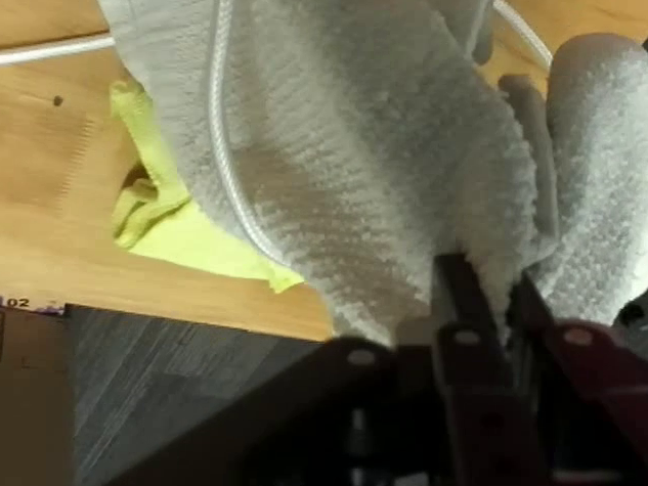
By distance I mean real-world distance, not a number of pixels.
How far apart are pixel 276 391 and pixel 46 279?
38.6 centimetres

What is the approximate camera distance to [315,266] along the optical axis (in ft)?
0.600

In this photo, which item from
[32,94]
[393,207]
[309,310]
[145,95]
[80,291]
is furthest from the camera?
[309,310]

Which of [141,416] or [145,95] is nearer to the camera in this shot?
[145,95]

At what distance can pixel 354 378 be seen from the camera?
115 millimetres

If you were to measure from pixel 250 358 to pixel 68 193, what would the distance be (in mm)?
1627

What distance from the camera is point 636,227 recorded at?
0.182m

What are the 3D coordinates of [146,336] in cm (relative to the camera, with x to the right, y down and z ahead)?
(-43.2, 22.6, 186.2)

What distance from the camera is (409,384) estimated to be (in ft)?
0.406

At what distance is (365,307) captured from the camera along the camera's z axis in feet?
0.574

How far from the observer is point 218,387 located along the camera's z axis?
6.825 ft

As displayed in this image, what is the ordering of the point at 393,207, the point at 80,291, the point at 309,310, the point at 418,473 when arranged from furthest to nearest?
the point at 309,310
the point at 80,291
the point at 393,207
the point at 418,473

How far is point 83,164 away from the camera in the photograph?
408 millimetres

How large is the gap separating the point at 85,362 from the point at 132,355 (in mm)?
115

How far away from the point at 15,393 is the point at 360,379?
32.99 inches

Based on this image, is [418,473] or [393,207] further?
[393,207]

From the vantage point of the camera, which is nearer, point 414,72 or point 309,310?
point 414,72

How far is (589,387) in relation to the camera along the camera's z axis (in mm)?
112

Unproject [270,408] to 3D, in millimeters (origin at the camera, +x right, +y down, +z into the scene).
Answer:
(-8, 23, 108)

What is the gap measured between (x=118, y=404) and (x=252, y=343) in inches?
16.51

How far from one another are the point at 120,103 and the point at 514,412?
0.923 ft

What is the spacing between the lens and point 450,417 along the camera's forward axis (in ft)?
0.323

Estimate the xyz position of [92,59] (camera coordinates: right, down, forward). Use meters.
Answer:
(-0.113, -0.090, 0.366)
